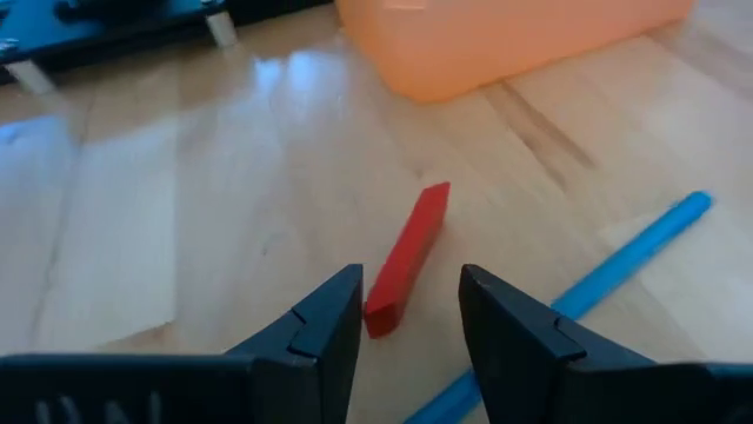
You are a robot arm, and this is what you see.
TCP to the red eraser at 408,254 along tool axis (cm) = 1.1
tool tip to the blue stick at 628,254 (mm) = 70
